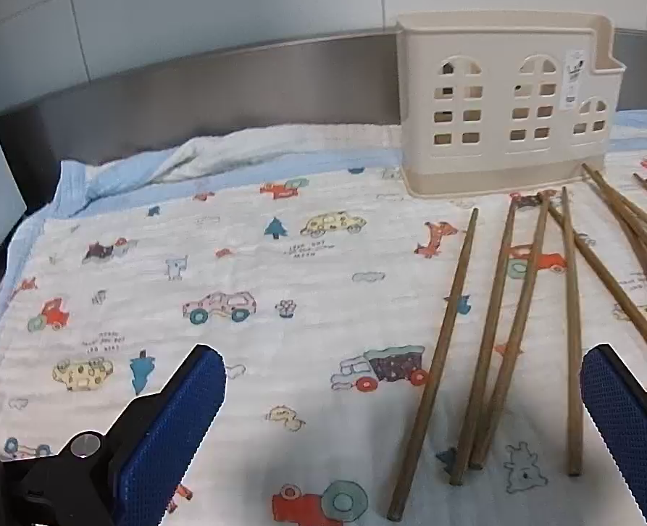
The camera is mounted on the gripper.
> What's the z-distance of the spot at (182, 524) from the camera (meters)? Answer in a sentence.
The distance between the lens and the spot at (182, 524) is 0.184 meters.
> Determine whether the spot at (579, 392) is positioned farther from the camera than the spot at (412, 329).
no
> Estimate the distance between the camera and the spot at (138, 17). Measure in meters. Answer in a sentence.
Looking through the camera, the spot at (138, 17) is about 0.386 meters away.
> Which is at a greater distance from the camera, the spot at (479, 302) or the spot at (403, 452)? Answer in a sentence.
Checking the spot at (479, 302) against the spot at (403, 452), the farther from the camera turns out to be the spot at (479, 302).
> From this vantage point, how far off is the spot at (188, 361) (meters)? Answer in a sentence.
In camera coordinates, the spot at (188, 361) has a depth of 0.103 meters.
